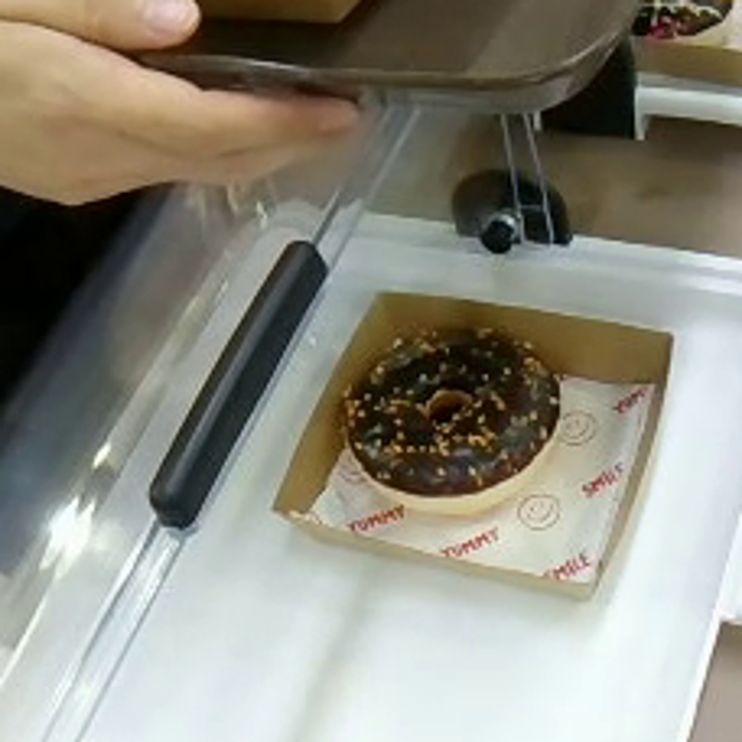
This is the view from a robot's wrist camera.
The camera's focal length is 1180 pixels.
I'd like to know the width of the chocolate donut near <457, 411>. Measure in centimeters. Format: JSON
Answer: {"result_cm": 9.1}
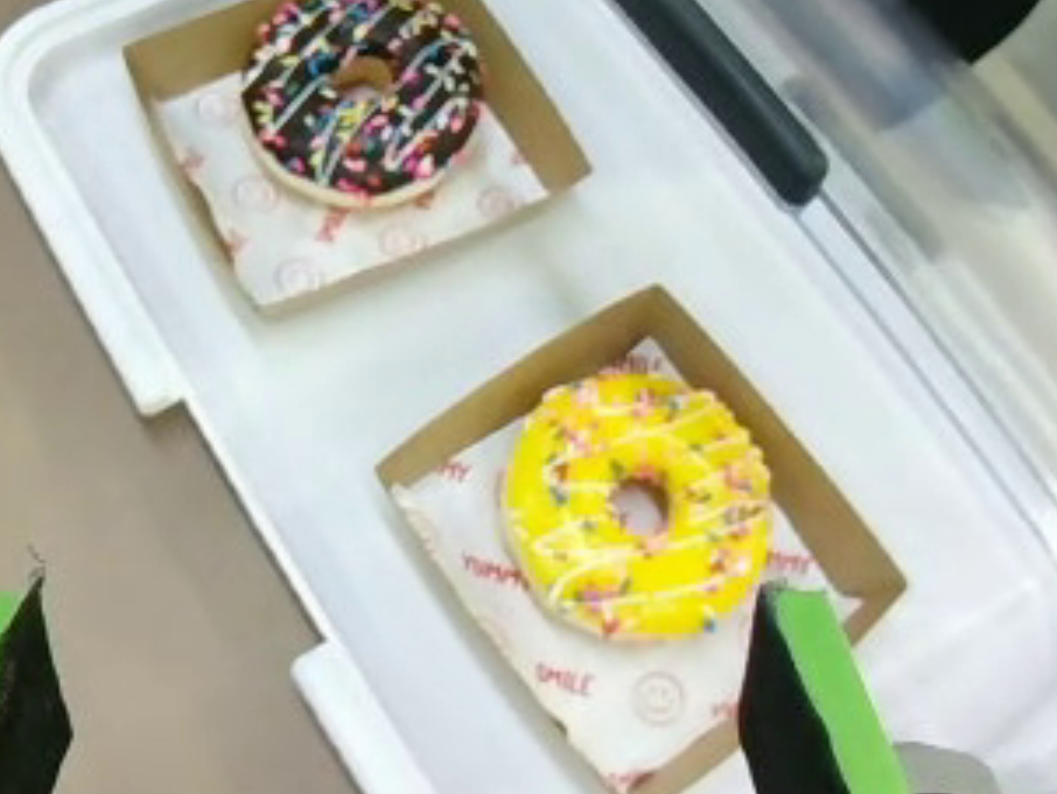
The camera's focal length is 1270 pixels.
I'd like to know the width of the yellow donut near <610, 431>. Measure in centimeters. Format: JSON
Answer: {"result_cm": 9.0}
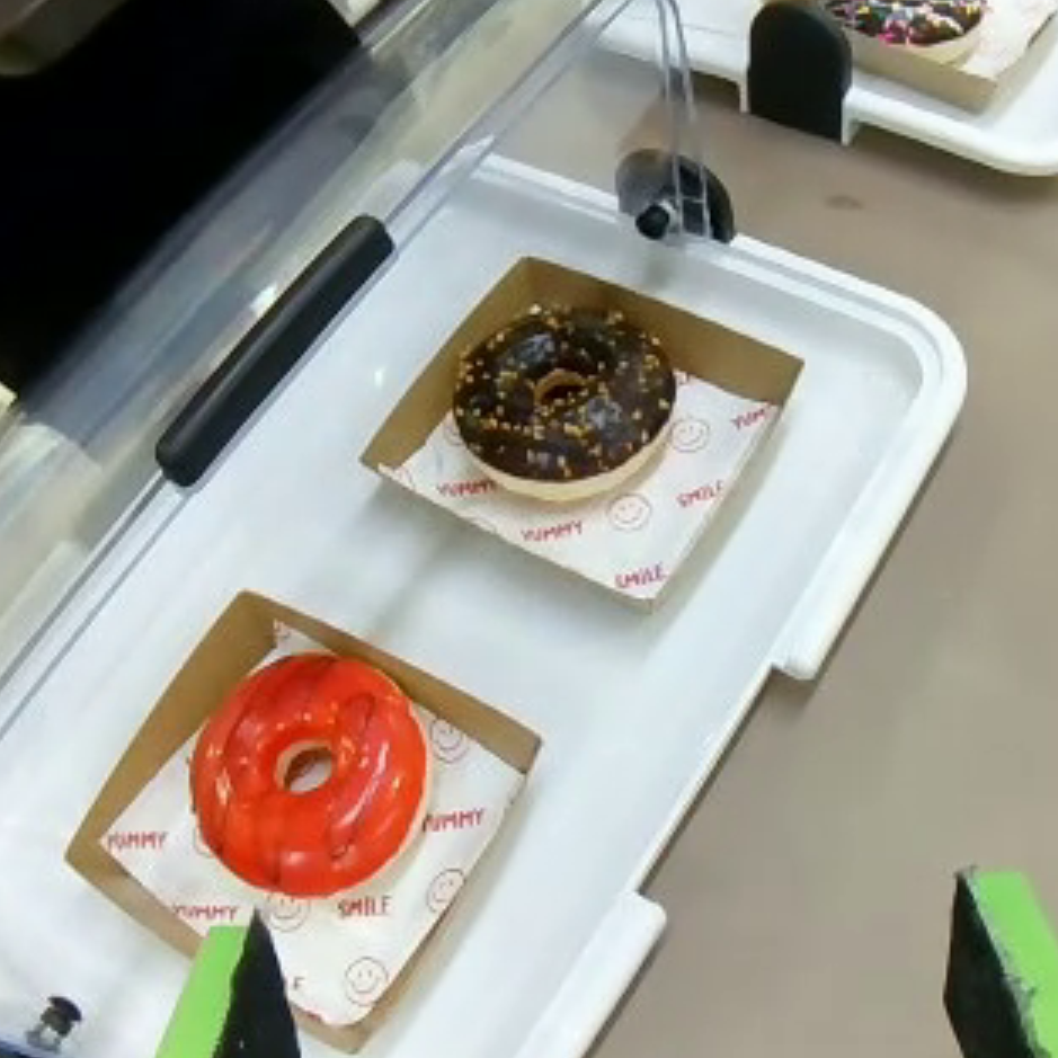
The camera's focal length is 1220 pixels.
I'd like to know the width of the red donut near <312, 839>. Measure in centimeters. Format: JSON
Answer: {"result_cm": 8.9}
